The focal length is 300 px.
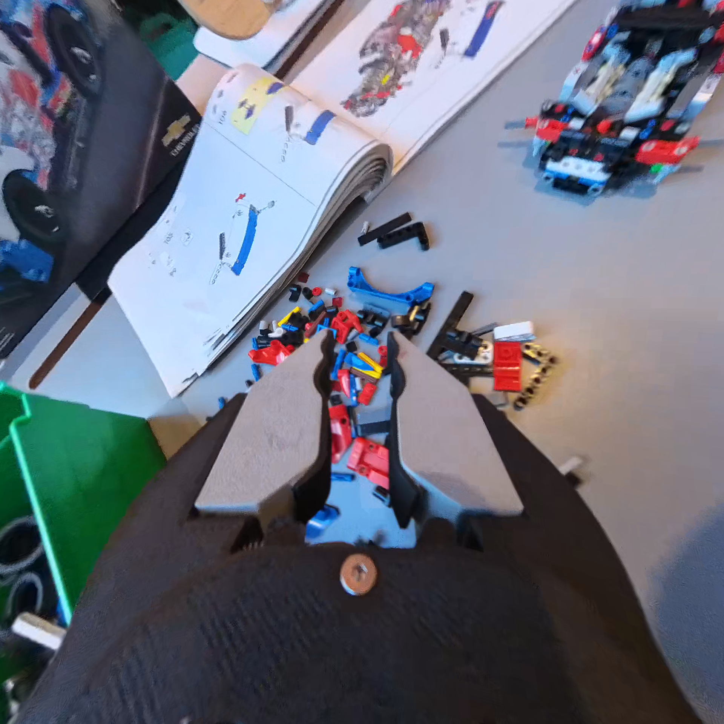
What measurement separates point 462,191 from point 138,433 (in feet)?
1.12

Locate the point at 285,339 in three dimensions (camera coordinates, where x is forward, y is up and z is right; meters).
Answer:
(0.256, 0.019, -0.064)

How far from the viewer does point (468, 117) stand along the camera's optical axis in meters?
0.26

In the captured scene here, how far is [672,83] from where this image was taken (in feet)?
0.68

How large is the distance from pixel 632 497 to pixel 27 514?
0.47 metres

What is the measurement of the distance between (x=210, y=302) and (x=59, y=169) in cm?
21.4

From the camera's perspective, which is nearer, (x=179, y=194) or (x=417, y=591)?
(x=417, y=591)

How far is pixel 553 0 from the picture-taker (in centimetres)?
26.4

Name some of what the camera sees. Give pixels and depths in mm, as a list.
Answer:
- open instruction booklet (254,196): 275 mm
- green bin (78,470): 192 mm

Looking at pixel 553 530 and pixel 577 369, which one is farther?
pixel 577 369

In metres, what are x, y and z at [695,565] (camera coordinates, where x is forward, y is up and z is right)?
(0.156, -0.105, 0.172)

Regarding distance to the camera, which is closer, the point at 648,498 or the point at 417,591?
the point at 417,591

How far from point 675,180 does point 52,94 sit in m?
0.51

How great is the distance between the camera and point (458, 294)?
9.00 inches

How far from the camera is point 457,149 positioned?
0.853 ft

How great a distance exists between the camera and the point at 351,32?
33.1 cm

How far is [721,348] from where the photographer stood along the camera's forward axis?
6.88 inches

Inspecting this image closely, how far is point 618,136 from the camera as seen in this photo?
19.8 cm
